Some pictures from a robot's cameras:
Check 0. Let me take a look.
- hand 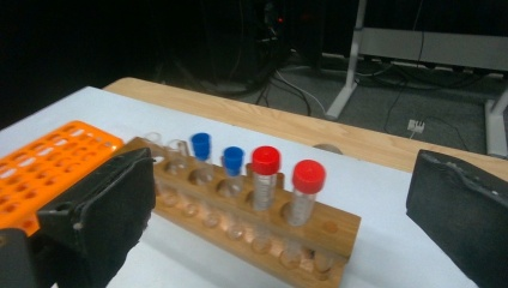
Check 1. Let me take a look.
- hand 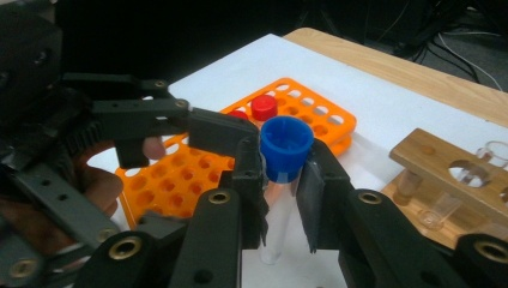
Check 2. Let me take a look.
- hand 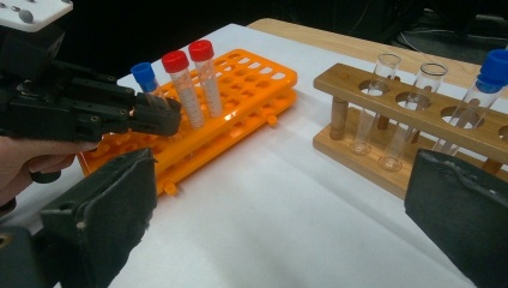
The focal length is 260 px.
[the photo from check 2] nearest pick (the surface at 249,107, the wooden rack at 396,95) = wooden rack at 396,95
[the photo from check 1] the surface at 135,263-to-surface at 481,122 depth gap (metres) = 0.25
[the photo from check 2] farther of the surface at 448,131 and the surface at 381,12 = surface at 381,12
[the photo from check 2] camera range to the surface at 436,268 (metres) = 0.18
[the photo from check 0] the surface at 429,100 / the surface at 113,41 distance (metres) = 1.82
